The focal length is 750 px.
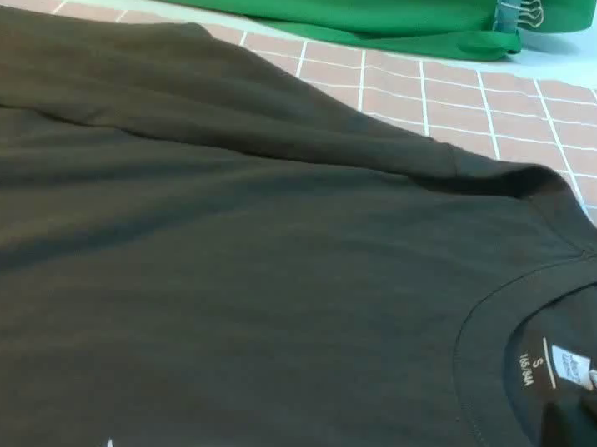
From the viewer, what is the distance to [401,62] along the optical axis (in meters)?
0.600

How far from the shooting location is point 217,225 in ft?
1.315

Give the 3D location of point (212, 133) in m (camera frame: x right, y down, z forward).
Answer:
(-0.052, -0.054, 0.468)

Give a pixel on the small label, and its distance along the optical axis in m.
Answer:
(570, 364), 0.332 m

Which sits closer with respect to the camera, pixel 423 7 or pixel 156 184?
pixel 156 184

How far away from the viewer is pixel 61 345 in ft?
1.057

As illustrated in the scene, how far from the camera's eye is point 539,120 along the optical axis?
536 mm

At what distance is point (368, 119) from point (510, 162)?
100mm

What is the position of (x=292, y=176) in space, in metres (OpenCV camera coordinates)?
(-0.003, -0.027, 0.443)

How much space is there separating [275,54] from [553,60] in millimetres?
240

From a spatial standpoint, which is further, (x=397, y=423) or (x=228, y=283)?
(x=228, y=283)

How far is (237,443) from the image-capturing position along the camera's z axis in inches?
11.28

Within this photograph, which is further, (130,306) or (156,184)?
(156,184)

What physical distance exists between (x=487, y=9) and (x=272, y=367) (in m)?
0.427

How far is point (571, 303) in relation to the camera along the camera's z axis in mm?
370

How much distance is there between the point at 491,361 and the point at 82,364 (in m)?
0.175

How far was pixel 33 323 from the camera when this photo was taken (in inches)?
13.04

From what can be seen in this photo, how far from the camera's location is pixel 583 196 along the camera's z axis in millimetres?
455
